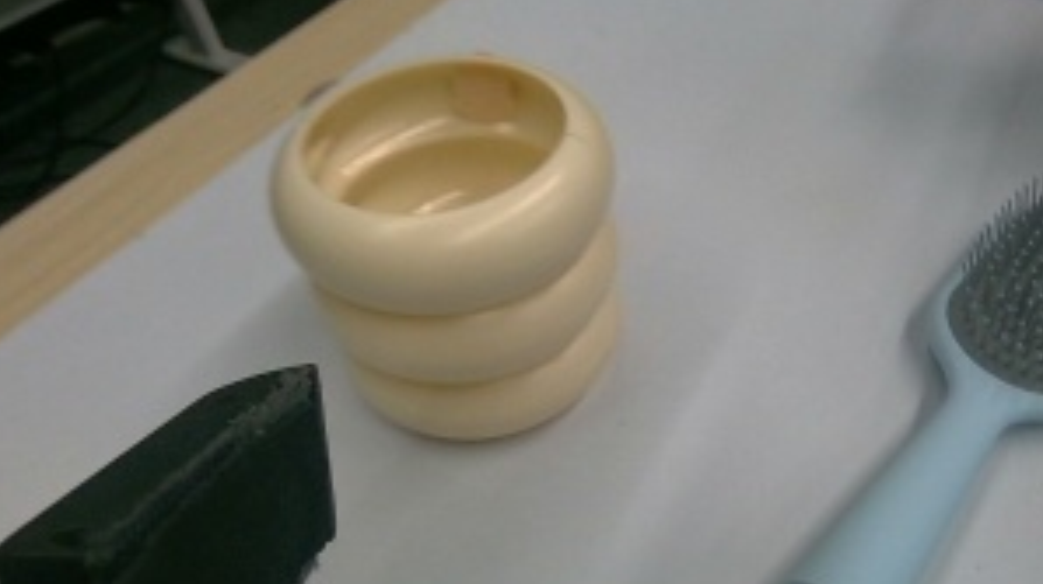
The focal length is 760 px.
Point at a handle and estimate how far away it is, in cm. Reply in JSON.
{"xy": [855, 578], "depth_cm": 20.9}
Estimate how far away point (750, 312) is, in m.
0.310
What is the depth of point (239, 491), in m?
0.069
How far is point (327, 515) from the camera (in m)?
0.084
